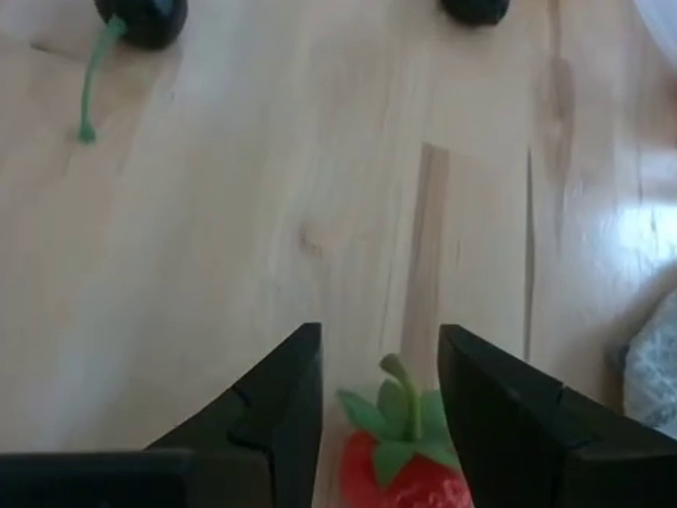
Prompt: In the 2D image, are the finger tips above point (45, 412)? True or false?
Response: true

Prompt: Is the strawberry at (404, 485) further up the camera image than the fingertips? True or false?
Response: false

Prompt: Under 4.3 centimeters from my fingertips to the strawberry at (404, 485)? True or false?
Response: true

